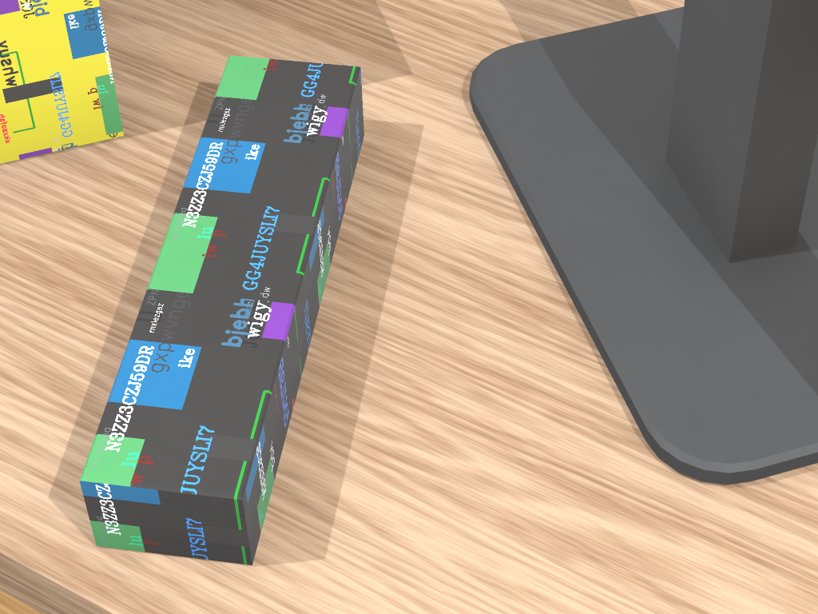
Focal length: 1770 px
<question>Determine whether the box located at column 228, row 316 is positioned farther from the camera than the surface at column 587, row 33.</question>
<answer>No</answer>
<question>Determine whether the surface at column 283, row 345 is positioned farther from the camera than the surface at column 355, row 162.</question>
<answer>No</answer>
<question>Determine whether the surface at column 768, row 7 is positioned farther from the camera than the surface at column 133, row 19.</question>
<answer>No</answer>
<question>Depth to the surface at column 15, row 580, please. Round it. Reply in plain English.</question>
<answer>Depth: 56 cm.</answer>
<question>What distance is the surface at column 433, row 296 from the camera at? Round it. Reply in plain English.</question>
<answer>Somewhere near 61 cm.</answer>
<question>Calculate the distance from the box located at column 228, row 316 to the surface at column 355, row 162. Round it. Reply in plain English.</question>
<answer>Somewhere around 12 cm.</answer>
